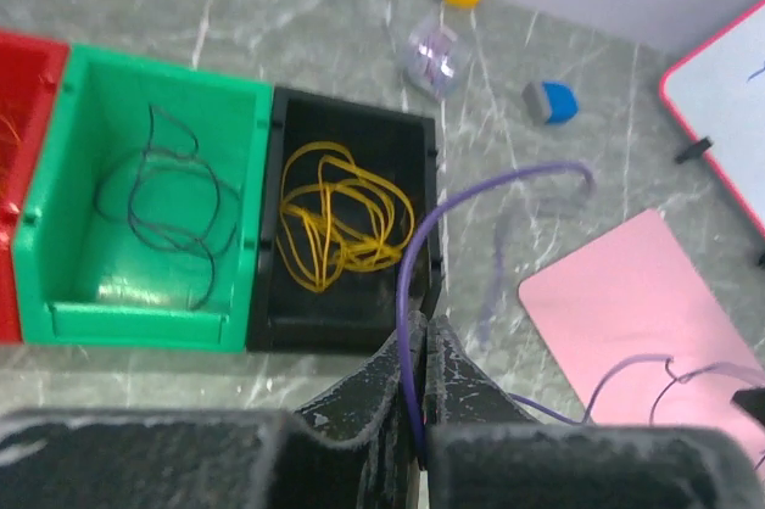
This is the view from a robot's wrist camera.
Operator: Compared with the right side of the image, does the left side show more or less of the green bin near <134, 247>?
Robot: more
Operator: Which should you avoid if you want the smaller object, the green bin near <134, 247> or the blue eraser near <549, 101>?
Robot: the green bin
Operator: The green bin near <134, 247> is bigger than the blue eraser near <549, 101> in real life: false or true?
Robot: true
